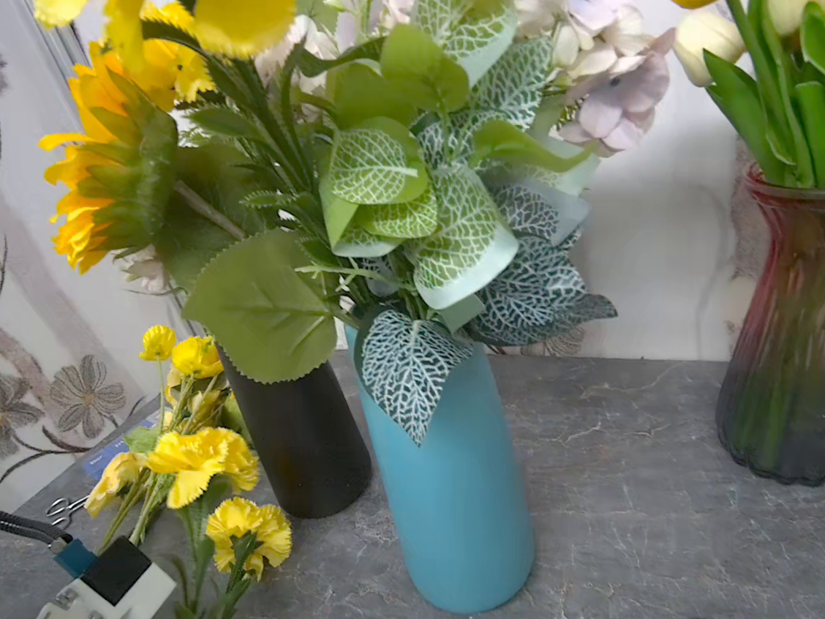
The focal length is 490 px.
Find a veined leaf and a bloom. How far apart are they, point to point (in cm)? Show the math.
Veined leaf: at (258, 304), depth: about 23.2 cm
Bloom: at (239, 520), depth: about 41.0 cm
Gap in the image plane: about 16.1 cm
Depth gap = 41.0 - 23.2 = 17.8 cm
Total distance = sqrt(gap in the image plane^2 + depth gap^2) = sqrt(16.1^2 + 17.8^2) = 24.0 cm
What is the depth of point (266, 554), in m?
0.43
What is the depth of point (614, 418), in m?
0.51
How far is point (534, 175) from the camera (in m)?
0.21
